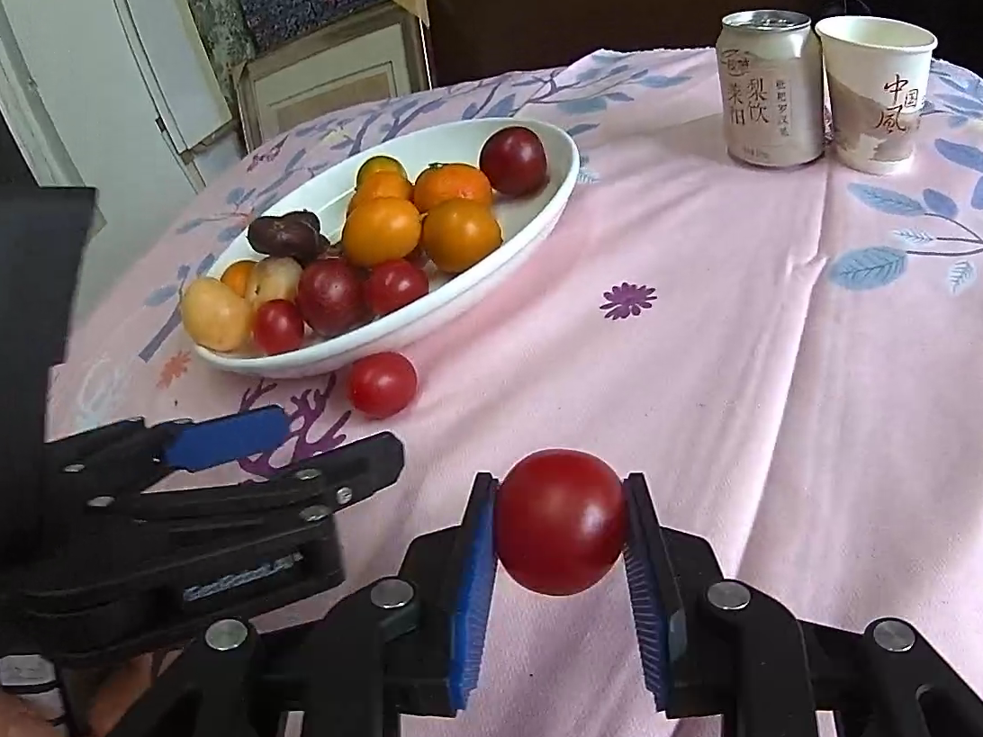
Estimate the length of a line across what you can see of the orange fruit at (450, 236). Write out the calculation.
Actual size ~ 3.7 cm
Endpoints: (427, 253), (491, 210)
Apparent size = sqrt((491 - 427)**2 + (253 - 210)**2) = 77 px
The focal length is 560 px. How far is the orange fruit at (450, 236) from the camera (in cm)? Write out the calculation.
Distance = focal length * actual size / apparent size = 560 * 3.7 / 77 = 26.9 cm
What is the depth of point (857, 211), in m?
0.25
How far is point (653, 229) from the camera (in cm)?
28.6
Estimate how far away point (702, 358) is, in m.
0.21
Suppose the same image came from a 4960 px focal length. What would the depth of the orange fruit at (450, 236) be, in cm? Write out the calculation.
Distance = focal length * actual size / apparent size = 4960 * 3.7 / 77 = 238.3 cm
